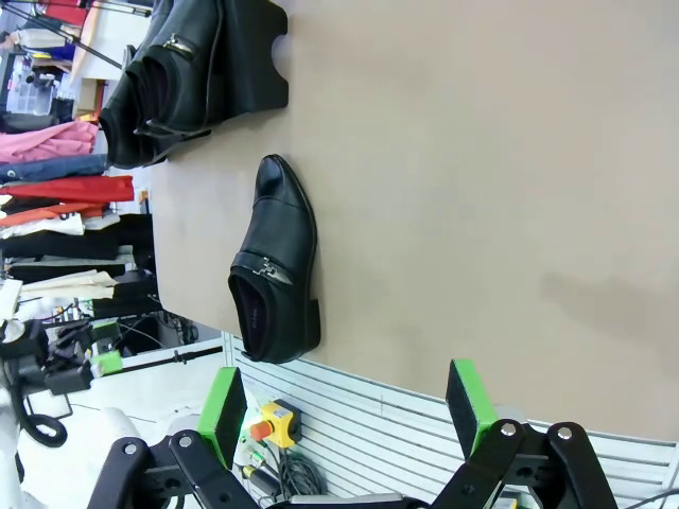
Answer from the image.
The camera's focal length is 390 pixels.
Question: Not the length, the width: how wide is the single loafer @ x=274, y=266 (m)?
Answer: 0.104m

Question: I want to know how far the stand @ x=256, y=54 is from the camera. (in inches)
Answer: 18.3in

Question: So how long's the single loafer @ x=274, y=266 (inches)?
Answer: 10.8in

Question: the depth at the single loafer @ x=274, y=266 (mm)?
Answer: 461mm

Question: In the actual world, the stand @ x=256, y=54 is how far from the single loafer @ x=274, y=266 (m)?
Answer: 0.288m

